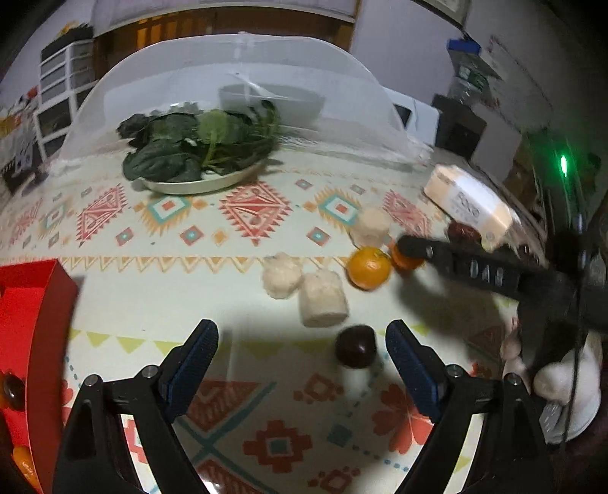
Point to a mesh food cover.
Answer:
(243, 91)

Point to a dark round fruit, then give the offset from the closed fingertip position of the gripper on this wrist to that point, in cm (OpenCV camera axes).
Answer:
(355, 347), offset (3.1, 1.7, -0.5)

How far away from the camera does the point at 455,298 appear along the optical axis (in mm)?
191

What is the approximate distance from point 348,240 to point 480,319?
161mm

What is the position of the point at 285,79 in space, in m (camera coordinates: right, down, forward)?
(-0.030, -0.328, 0.340)

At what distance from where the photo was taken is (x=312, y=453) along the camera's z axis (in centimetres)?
9.6

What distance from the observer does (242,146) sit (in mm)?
215

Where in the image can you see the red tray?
[38, 304]

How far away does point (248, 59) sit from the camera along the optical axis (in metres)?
0.31

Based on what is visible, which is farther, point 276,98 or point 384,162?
point 384,162

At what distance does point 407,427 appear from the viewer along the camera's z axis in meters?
0.11

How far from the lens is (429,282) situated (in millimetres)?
200

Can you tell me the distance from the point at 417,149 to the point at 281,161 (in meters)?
0.23

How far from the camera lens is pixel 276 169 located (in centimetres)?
28.5

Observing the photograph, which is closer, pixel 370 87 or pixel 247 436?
pixel 247 436

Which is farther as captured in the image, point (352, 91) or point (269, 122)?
point (352, 91)

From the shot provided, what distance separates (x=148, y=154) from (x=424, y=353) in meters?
0.26

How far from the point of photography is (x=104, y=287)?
5.31 inches

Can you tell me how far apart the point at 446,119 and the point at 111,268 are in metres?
1.67

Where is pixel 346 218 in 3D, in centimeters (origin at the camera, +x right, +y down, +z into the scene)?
(4.6, -4.1, 23.8)
